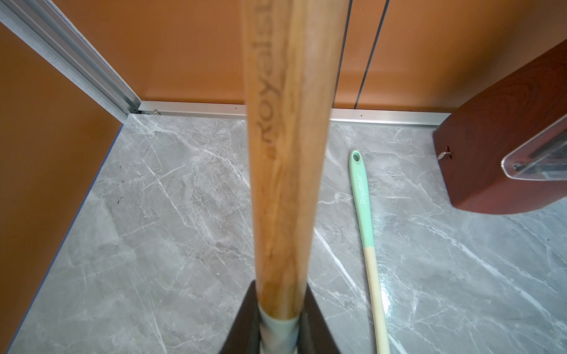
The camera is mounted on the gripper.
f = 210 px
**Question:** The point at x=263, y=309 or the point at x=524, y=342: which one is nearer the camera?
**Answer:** The point at x=263, y=309.

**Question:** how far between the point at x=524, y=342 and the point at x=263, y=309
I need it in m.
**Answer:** 0.275m.

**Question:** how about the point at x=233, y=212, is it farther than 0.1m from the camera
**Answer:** Yep.

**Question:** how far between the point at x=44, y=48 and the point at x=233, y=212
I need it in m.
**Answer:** 0.324m.

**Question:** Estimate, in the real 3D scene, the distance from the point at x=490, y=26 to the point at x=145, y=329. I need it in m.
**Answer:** 0.468m.

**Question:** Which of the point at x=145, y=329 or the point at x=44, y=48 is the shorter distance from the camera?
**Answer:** The point at x=145, y=329.

